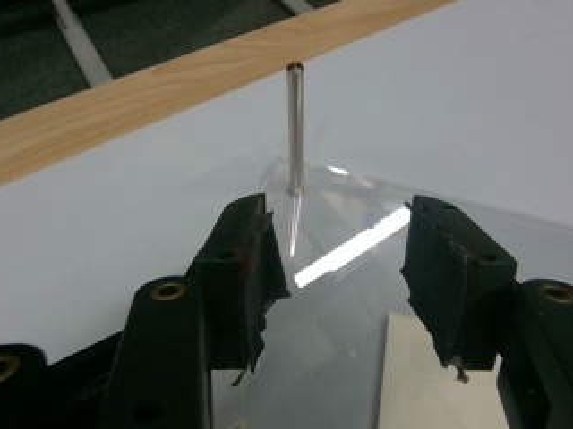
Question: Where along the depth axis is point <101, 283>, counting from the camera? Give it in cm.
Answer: 16 cm

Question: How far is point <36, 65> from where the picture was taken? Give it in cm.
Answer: 130 cm

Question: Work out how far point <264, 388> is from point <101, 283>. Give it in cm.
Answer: 8 cm

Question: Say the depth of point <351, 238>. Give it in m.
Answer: 0.18 m

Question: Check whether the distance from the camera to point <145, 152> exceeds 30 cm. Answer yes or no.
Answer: No

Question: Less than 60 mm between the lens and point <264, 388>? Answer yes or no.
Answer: No

